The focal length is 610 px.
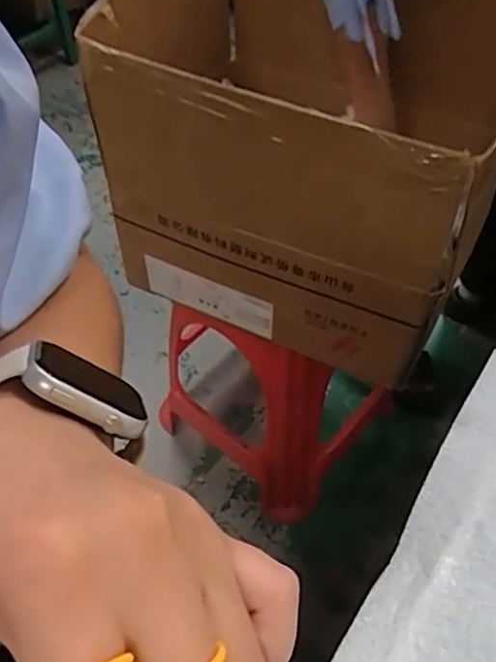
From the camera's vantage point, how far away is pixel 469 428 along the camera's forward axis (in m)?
0.335

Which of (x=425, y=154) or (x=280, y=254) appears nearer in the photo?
(x=425, y=154)

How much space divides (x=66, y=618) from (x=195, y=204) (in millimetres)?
547

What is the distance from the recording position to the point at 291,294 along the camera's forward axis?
0.690 meters

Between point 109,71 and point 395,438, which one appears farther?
point 395,438

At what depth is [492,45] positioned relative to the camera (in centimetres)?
72.3

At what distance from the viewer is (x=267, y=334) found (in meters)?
0.767

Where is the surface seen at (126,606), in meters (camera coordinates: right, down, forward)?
(-0.025, 0.058, 0.129)

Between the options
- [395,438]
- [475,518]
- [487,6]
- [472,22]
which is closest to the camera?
[475,518]

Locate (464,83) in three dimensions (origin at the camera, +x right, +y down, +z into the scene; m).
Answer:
(0.310, -0.354, 0.857)

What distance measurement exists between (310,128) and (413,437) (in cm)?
73.4

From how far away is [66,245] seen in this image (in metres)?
0.288

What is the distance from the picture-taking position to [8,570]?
0.125 m

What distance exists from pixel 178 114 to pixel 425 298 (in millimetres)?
296

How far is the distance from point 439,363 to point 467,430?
38.66 inches

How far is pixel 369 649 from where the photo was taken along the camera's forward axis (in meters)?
0.265

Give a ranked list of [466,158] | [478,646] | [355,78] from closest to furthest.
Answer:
[478,646] → [466,158] → [355,78]

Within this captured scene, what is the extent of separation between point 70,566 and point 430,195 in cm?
46.3

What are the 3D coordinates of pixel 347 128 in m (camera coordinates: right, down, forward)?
(0.082, -0.168, 0.500)

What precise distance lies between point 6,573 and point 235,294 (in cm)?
61.8

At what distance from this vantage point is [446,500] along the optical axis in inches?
12.16

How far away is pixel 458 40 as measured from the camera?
29.31 inches

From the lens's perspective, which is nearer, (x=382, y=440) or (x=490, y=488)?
(x=490, y=488)
